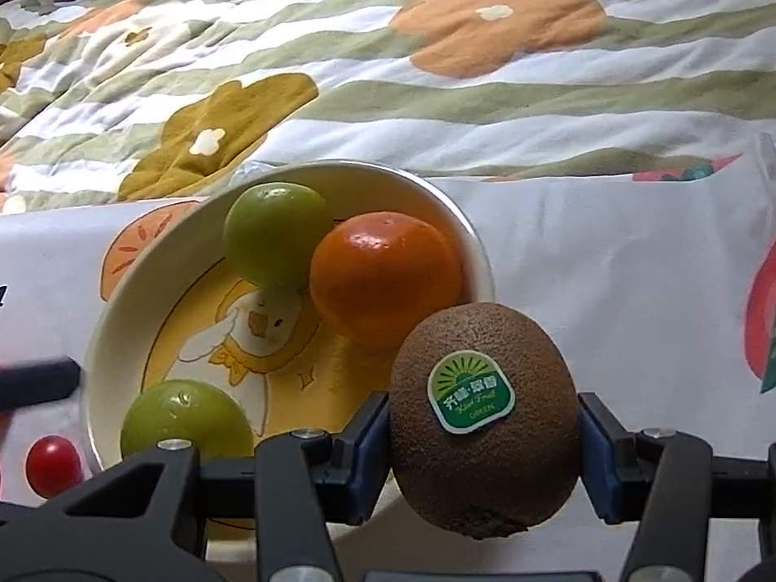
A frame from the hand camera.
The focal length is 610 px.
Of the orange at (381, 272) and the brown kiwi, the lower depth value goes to the brown kiwi.
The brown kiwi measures 39mm across.
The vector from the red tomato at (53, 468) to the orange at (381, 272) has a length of 196mm.
